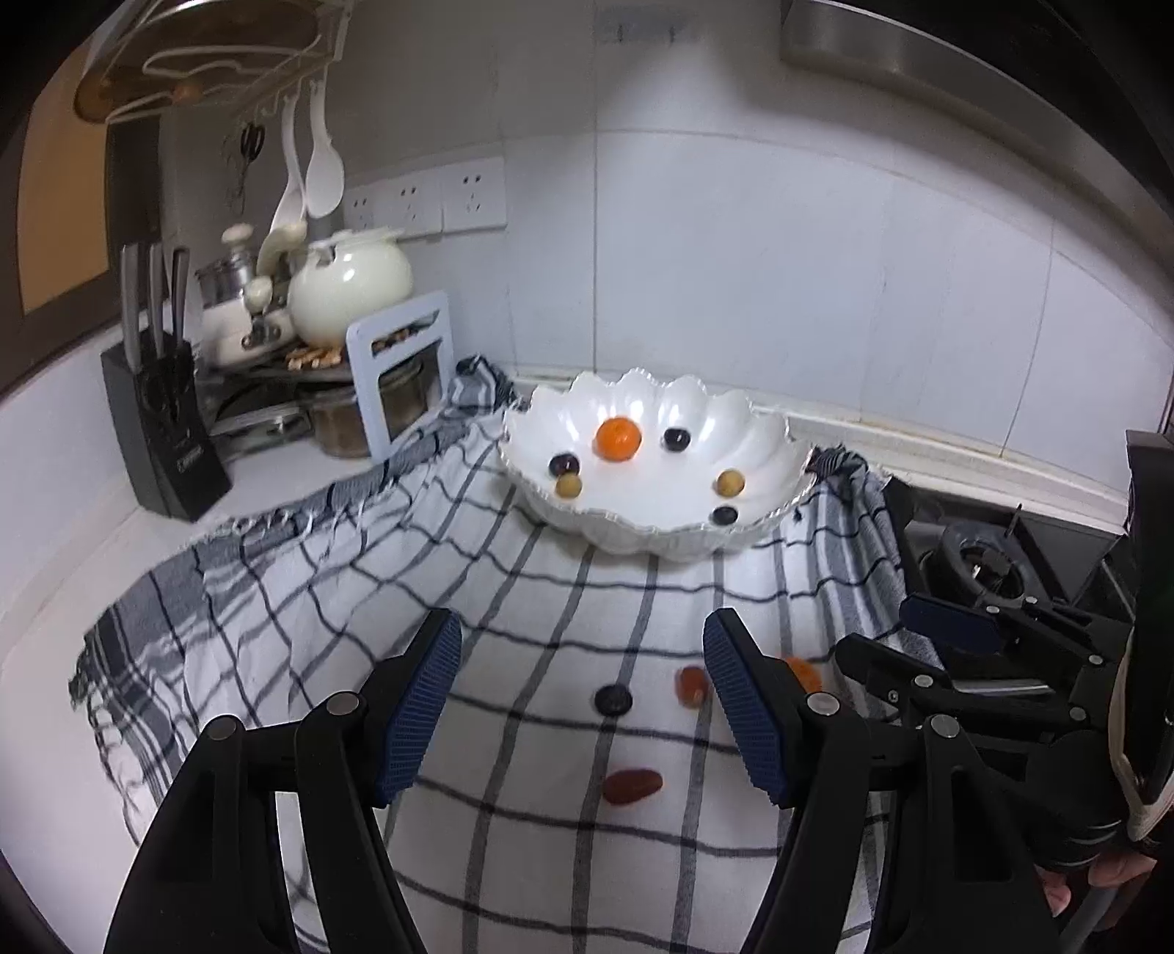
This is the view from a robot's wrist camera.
If every pixel's x is replaced by image width minus x, does the teapot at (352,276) then sit to the right or left of the orange at (617,439)? Right
Suppose the teapot and the dark round fruit at (613,700) trade spots. Would the teapot then be the one farther left in the image? No
If the two objects were actually the same size, which would look bigger in the image, the orange at (617,439) or the brown-red oval fruit at (625,787)? The brown-red oval fruit
Moving at the same steady speed straight from the camera, which could the gripper reach first, the teapot or the brown-red oval fruit at (625,787)? The brown-red oval fruit
